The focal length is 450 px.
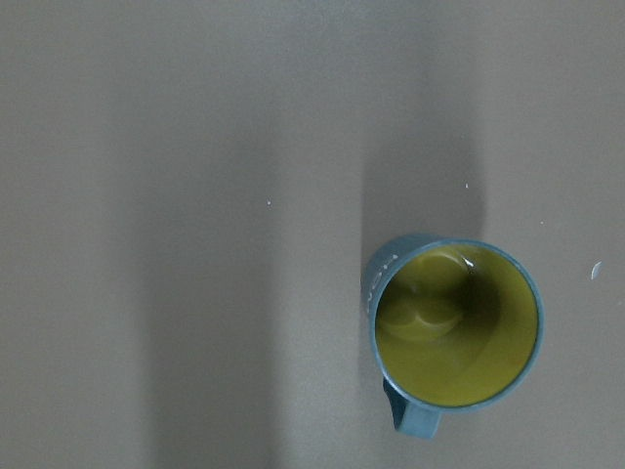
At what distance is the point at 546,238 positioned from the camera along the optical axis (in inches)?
12.08

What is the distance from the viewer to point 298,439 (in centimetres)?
32.1

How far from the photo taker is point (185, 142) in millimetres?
312

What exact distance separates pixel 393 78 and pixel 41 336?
0.307 metres

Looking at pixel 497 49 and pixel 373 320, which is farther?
pixel 497 49

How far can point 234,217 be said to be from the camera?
31.4 cm

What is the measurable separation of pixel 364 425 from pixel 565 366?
145 mm

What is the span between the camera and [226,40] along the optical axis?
0.306m

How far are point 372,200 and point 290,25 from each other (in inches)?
5.12

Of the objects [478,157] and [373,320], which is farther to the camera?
[478,157]

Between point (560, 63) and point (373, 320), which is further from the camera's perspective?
point (560, 63)

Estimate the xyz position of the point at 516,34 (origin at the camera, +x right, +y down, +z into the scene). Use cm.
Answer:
(13.4, -13.2, 29.9)

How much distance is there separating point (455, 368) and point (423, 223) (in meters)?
0.098

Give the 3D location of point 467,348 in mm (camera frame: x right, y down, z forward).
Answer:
(94, 70, 275)

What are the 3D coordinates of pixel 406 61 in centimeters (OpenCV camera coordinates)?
(6.2, -11.5, 30.3)

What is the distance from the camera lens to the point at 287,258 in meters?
0.314

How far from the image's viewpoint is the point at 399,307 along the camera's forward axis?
313mm

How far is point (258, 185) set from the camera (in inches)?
12.27

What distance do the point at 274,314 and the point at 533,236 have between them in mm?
185

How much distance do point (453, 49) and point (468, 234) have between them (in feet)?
0.409

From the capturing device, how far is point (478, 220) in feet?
1.009
